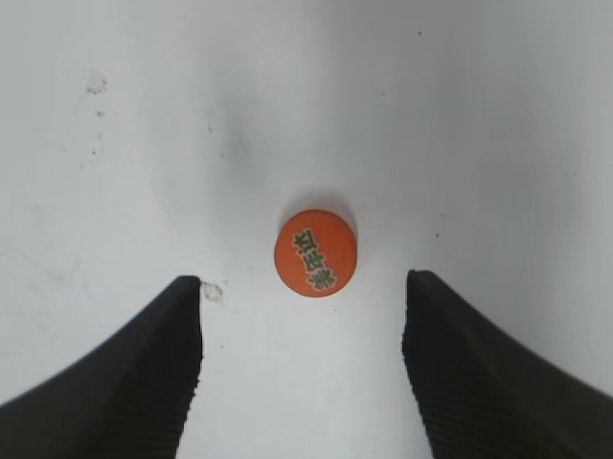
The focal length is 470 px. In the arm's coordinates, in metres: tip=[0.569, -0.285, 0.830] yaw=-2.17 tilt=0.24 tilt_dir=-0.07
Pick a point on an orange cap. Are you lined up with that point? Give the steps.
Orange cap: at (316, 251)
Going straight down, the gripper lands at: (315, 266)
Gap right in the picture ~ 0.001 m
Gap up in the picture ~ 0.006 m
Picture right, in the arm's axes = (cos(yaw), sin(yaw)) = (cos(-2.17), sin(-2.17)) = (-0.564, -0.826)
Picture up, in the arm's axes = (-sin(yaw), cos(yaw)) = (0.826, -0.564)
Move = gap right * picture right + gap up * picture up = 0.001 * (-0.564, -0.826) + 0.006 * (0.826, -0.564) = (0.004, -0.004) m
New position = tip + move = (0.569, -0.285) + (0.004, -0.004) = (0.573, -0.289) m
Length of the move = sqrt(0.004**2 + (-0.004)**2) = 0.006 m
Lined up (within 0.02 m)? 0.006 < 0.02, so yes
